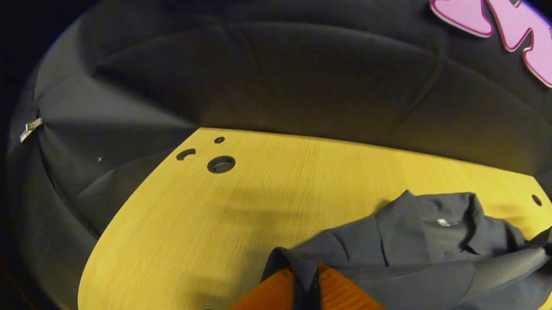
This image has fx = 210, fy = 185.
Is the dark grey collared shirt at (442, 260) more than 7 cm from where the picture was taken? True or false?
true
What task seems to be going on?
The robot seems to be handling a garment, perhaps to fold or straighten it.
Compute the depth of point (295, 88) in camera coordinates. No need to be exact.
About 32 cm from the camera.
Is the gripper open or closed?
It looks nearly closed.
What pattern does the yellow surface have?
It has a fine wood-grain pattern.
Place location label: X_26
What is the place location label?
X_26
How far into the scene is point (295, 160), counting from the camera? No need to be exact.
Maybe 37 cm.
